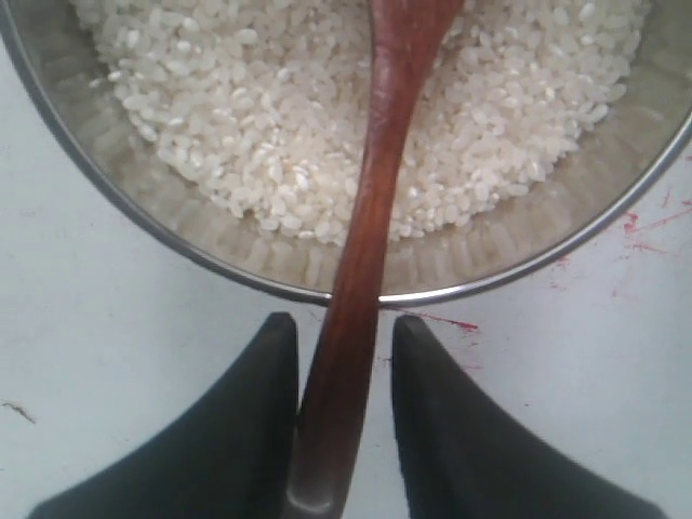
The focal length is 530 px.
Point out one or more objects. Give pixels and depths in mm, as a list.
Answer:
- spoon (374, 183): 106 mm
- bowl (163, 212): 123 mm

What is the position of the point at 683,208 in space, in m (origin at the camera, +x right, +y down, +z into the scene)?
(0.124, -0.010, 0.198)

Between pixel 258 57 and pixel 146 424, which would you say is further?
pixel 146 424

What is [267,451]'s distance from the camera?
0.290 ft

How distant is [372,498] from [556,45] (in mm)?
196

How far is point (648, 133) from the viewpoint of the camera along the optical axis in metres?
0.119

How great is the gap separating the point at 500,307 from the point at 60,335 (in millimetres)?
165

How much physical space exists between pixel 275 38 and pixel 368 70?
2.4cm

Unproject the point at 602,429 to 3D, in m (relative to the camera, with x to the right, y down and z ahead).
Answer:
(0.110, 0.083, 0.230)

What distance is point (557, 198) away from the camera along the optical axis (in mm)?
130

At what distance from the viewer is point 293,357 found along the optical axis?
112 mm

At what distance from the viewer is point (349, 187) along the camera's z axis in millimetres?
143

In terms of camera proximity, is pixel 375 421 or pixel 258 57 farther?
pixel 375 421

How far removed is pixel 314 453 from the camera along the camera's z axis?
10.8 centimetres

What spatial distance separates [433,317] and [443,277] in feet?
0.272

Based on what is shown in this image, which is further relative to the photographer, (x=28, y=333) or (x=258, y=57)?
(x=28, y=333)

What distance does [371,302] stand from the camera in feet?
0.353

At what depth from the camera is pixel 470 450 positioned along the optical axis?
2.80 inches
